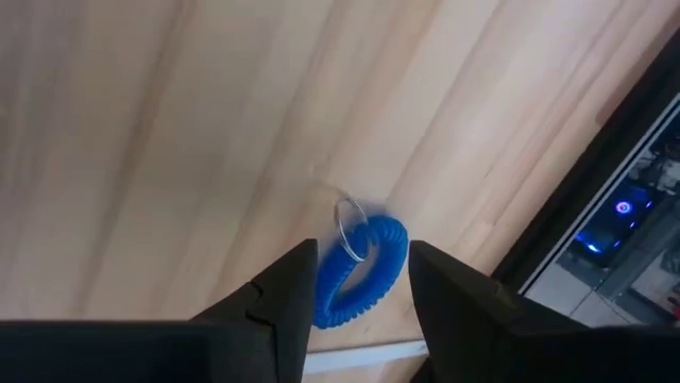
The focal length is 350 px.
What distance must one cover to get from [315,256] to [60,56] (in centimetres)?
7.2

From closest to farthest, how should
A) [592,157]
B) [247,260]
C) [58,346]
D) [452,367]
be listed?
[58,346]
[452,367]
[247,260]
[592,157]

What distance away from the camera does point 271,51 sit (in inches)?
3.56

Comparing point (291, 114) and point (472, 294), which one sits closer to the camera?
point (472, 294)

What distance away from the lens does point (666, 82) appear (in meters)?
0.19

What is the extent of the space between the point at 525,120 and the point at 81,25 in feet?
0.55

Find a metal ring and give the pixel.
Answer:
(351, 230)

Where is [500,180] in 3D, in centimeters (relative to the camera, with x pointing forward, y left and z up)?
(17.8, -8.5, 0.7)

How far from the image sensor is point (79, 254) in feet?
0.31

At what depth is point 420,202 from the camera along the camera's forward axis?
15.5cm

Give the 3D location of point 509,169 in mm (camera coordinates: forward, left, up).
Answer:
(177, -89, 12)

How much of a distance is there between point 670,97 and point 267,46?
225mm

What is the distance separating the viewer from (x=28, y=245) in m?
0.09

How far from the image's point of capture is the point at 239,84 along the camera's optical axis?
91mm

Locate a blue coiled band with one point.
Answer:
(366, 270)

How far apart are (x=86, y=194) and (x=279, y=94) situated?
0.06 meters

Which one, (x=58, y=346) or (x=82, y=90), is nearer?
(x=58, y=346)

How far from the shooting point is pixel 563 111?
0.17m

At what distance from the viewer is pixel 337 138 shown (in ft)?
0.38
